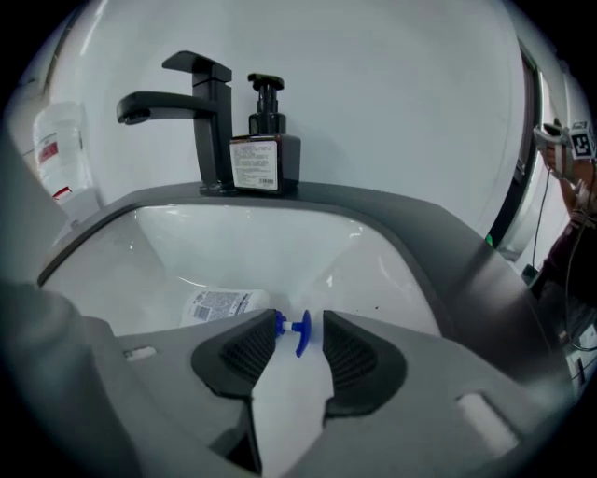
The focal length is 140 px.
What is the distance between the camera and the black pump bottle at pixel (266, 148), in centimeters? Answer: The black pump bottle at pixel (266, 148) sits about 12.5 cm away.
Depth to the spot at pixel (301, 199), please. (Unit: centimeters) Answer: Roughly 15.5 cm.
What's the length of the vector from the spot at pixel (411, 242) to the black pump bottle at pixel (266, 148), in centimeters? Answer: It comes to 16.0 cm.
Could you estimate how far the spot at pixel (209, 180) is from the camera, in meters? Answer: About 0.174 m from the camera.
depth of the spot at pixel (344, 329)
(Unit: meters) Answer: The camera is 0.075 m from the spot at pixel (344, 329).
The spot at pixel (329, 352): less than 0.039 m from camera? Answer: nope
